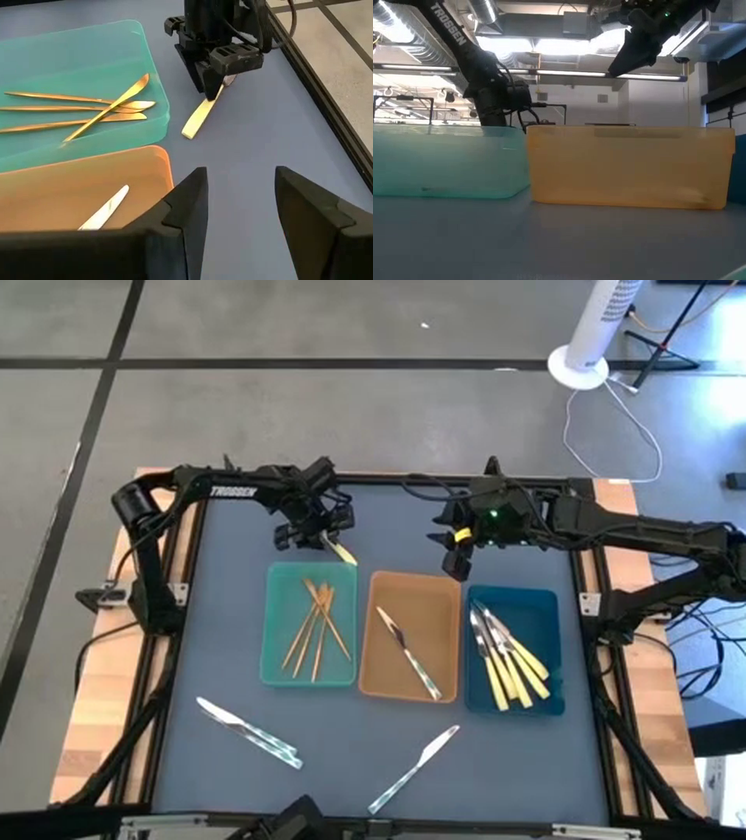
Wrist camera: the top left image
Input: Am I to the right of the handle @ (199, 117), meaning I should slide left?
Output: Yes.
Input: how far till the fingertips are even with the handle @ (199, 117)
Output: 27 cm forward.
